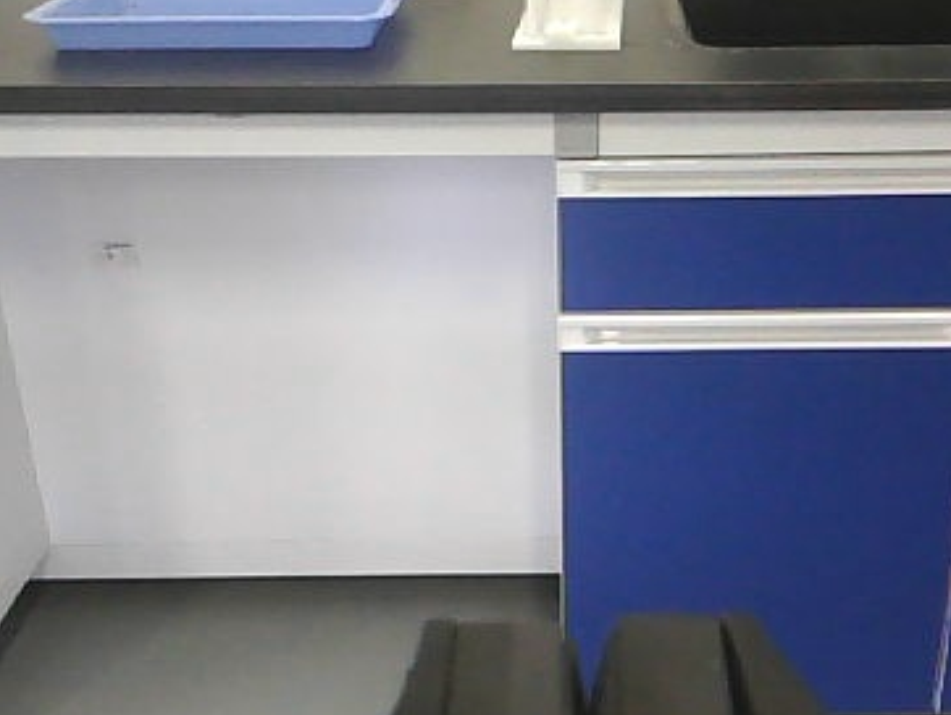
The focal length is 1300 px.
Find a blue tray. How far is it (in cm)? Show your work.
Pixel: (80, 24)
Opposite edges: (35, 10), (395, 10)
Size in pixels = 395 - 35 = 360 px
Real size ≈ 32.9 cm
Distance from the camera = focal length · real size / size in pixels = 1300 · 32.9 / 360 = 118.8 cm
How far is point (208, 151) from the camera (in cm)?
110.3
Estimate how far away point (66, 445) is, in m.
1.64
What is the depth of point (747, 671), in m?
0.10
